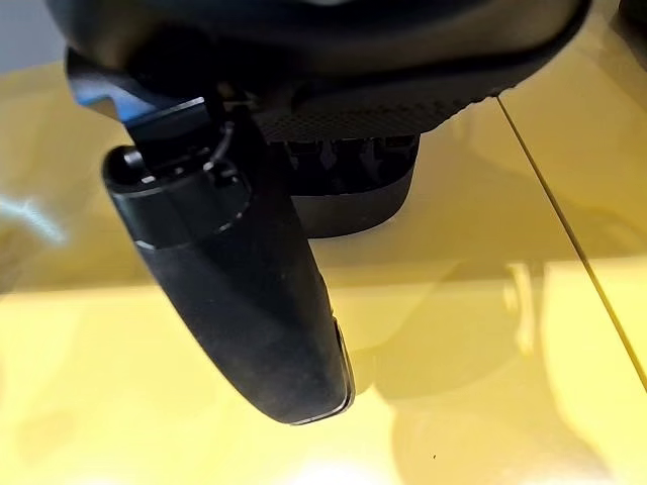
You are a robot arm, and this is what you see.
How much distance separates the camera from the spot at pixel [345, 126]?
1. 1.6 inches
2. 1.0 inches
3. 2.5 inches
3
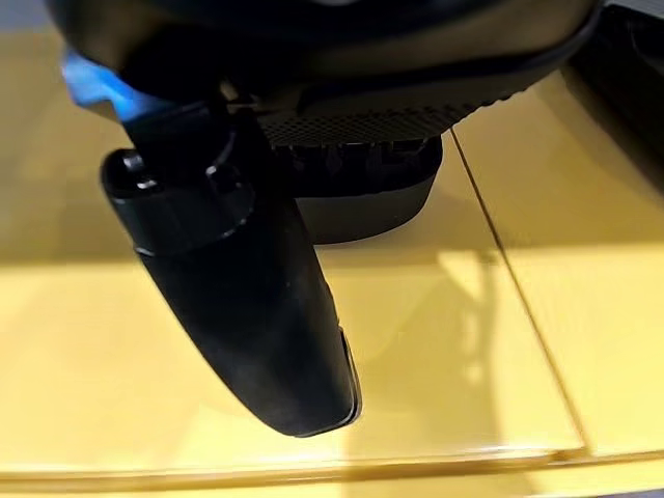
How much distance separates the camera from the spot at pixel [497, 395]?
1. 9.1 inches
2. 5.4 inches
2
